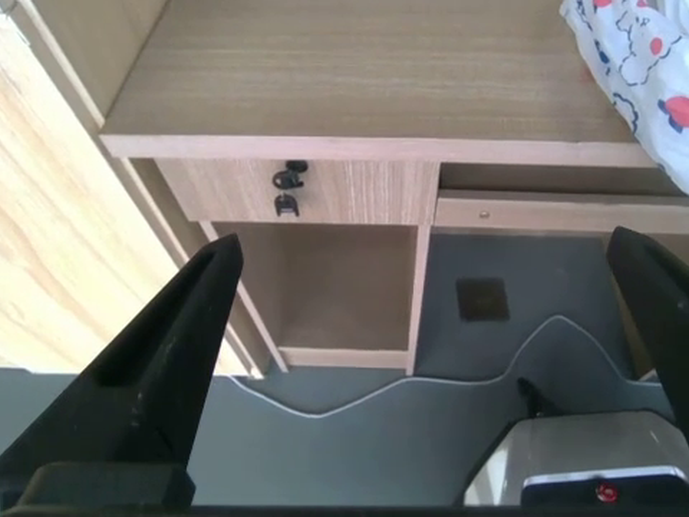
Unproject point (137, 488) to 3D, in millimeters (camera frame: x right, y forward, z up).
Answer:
(-29, 67, -32)

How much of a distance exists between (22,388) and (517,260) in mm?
1183

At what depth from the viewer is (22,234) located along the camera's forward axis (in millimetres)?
604

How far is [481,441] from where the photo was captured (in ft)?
3.115

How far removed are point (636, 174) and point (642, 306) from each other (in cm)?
47.0

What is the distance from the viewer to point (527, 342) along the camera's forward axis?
104.1cm

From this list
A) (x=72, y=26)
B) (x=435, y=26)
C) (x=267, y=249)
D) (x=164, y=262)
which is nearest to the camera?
(x=72, y=26)

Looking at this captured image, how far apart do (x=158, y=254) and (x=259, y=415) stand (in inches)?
20.36

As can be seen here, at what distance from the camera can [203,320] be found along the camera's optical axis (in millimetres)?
106

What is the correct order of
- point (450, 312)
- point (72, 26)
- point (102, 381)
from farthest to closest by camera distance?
point (450, 312) > point (72, 26) > point (102, 381)

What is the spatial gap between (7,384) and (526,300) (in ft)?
3.919

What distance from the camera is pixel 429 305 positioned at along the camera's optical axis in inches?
43.81

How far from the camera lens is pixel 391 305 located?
0.985m

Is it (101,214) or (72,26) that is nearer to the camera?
(72,26)

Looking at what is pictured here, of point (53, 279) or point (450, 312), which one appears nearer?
point (53, 279)

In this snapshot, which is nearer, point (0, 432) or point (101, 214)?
point (101, 214)

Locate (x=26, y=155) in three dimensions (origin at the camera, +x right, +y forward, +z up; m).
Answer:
(-0.313, 0.489, 0.101)

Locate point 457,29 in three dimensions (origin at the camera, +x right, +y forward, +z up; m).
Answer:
(0.127, 0.526, 0.256)

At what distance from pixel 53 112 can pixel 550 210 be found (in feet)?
1.655

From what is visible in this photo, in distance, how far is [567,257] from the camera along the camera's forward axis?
1.152m

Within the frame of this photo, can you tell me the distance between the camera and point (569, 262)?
1144mm

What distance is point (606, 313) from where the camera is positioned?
41.84 inches

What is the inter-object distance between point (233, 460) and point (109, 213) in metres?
0.616
